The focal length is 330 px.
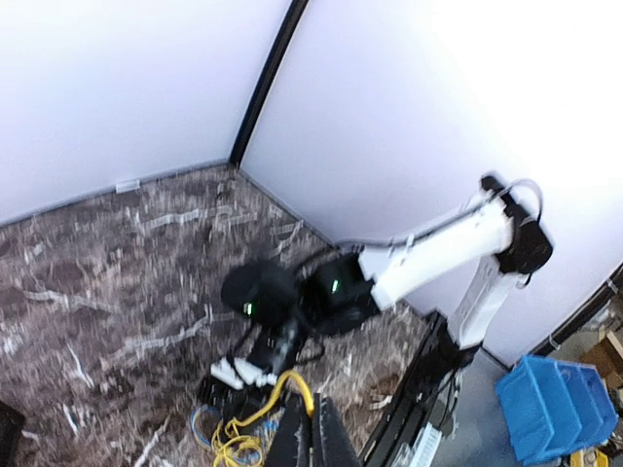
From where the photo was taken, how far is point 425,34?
61.5 cm

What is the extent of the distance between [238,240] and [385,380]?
0.415 meters

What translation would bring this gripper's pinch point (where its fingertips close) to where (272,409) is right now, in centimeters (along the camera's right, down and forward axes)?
(-4.0, 15.3, 26.7)

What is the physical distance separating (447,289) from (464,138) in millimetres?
372

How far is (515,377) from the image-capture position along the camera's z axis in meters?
0.604

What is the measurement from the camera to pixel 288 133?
2.943 ft

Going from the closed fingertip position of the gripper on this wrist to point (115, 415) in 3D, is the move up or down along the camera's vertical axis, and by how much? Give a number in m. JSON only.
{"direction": "down", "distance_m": 0.182}

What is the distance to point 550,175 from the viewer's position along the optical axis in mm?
564

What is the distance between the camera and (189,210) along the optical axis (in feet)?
2.339

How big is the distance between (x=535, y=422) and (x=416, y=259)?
527 mm

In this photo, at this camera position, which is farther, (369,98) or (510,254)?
(369,98)

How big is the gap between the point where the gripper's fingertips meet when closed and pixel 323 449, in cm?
2.7

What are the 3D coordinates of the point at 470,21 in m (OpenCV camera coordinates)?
(0.357, -0.454, 0.550)

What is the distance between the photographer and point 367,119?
76.2 centimetres

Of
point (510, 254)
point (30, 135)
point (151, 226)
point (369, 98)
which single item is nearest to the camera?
point (510, 254)

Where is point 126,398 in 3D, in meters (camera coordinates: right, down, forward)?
(-0.238, 0.220, 0.369)

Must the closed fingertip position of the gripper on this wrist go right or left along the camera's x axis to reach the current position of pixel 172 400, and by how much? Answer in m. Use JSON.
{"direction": "left", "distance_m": 0.183}

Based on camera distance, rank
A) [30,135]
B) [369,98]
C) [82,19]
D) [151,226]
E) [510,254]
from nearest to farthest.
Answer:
[510,254] < [82,19] < [30,135] < [151,226] < [369,98]

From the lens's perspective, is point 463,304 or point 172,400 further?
point 463,304

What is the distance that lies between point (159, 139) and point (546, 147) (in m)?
0.864

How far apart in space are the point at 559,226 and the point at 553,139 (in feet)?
0.615

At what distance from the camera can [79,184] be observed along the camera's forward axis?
0.597 meters

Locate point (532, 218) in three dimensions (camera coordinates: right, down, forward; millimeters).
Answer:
(255, -18, 311)

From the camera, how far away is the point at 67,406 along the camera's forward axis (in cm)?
31.8

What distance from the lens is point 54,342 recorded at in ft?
1.214

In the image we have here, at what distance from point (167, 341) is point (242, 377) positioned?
0.213 m

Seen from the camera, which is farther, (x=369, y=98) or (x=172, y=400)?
(x=369, y=98)
